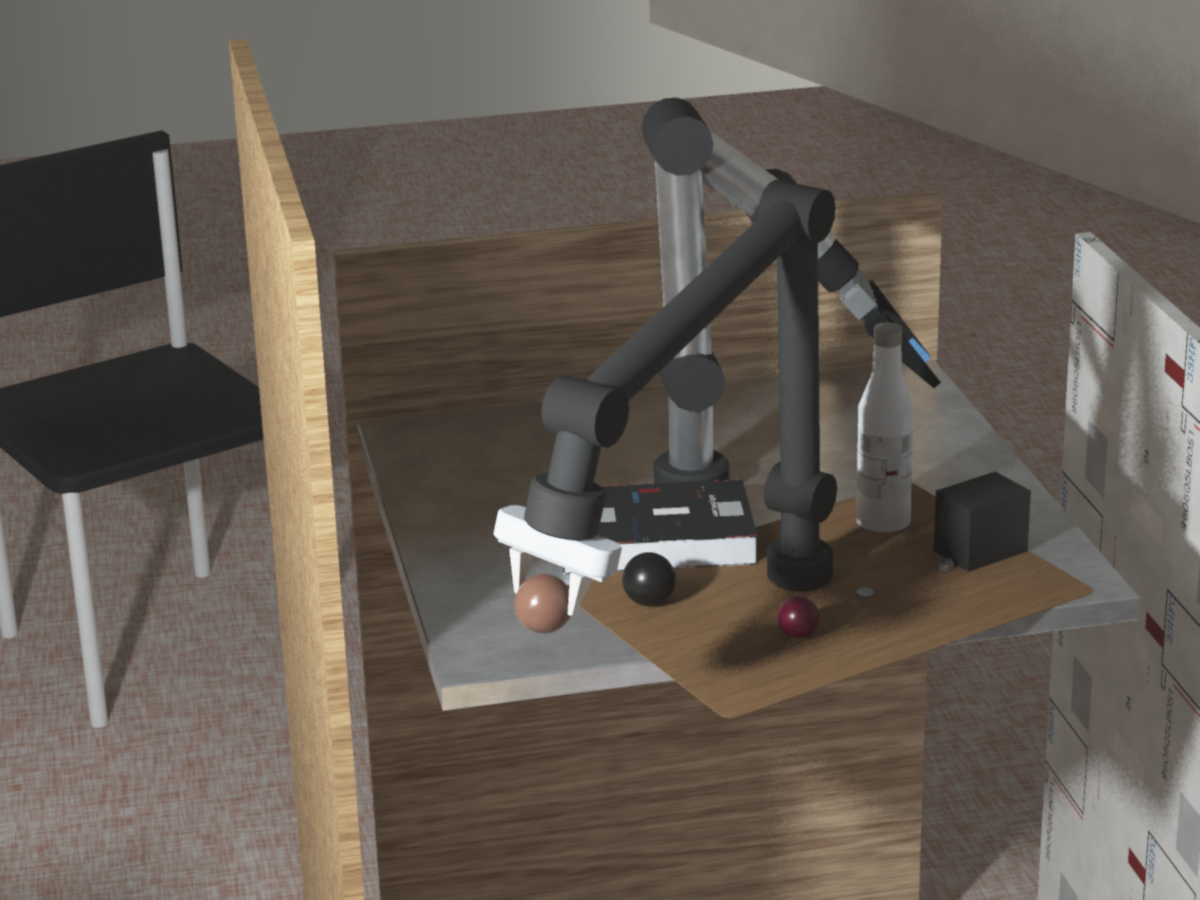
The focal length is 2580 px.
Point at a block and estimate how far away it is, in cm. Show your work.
Position in the image: (982, 521)
Opposite edges: (935, 519), (1028, 523)
Span in the image = sqrt((1028 - 935)**2 + (523 - 519)**2) = 93 px
Actual span ~ 10.0 cm
Depth = focal length * actual span / span in the image = 2580 * 10.0 / 93 = 277.4 cm
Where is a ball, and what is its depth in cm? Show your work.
Position in the image: (648, 579)
Opposite edges: (622, 579), (675, 579)
Span in the image = 675 - 622 = 53 px
Actual span ~ 5.5 cm
Depth = focal length * actual span / span in the image = 2580 * 5.5 / 53 = 267.7 cm
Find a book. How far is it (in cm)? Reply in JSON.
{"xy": [681, 522], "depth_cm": 280.4}
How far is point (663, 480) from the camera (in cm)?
292.2
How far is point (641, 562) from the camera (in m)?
2.677
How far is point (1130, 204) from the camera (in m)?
6.457
